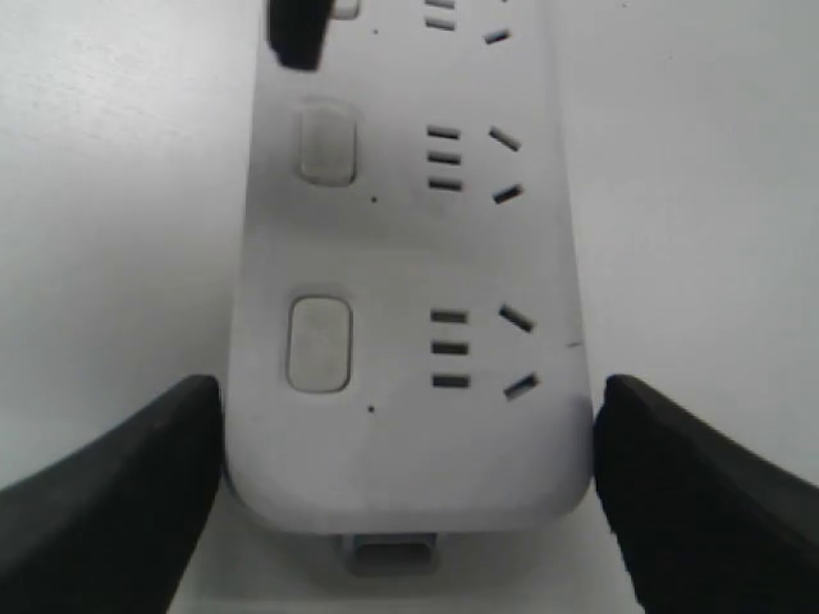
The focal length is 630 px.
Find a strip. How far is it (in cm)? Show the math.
Pixel: (410, 256)
Opposite edges: (239, 277), (576, 277)
Size in the image = 576 − 239 = 337 px
True size ≈ 6.9 cm
Depth = focal length × true size / size in the image = 630 × 6.9 / 337 = 12.9 cm
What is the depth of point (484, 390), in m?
0.119
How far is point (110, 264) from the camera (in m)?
0.140
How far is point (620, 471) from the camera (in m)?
0.092
